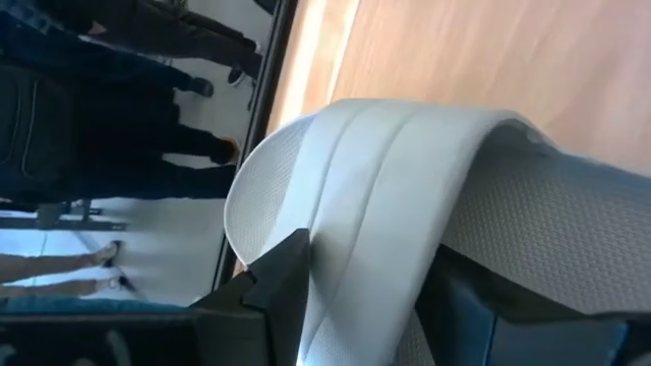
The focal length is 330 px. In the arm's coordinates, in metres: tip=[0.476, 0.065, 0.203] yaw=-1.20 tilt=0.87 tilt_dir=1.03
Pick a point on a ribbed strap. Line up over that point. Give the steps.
Ribbed strap: at (346, 193)
Spot straight below the gripper: (358, 243)
Error right in the picture ≈ 0.007 m, ignoring height (the point only appears left of the landing spot because of the viewpoint)
Error up in the picture ≈ 0.012 m
Picture right, in the arm's axes = (cos(yaw), sin(yaw)) = (cos(-1.20), sin(-1.20)) = (0.362, -0.932)
Picture up, in the arm's axes = (-sin(yaw), cos(yaw)) = (0.932, 0.362)
Move = error right × picture right + error up × picture up = 0.007 × (0.362, -0.932) + 0.012 × (0.932, 0.362) = (0.014, -0.002) m
Goal = tip + move = (0.476, 0.065) + (0.014, -0.002) = (0.490, 0.063) m
Distance to move = √(0.014² + (-0.002)²) = 0.014 m
Lined up before the move (within 0.02 m)? 0.014 < 0.02, so yes
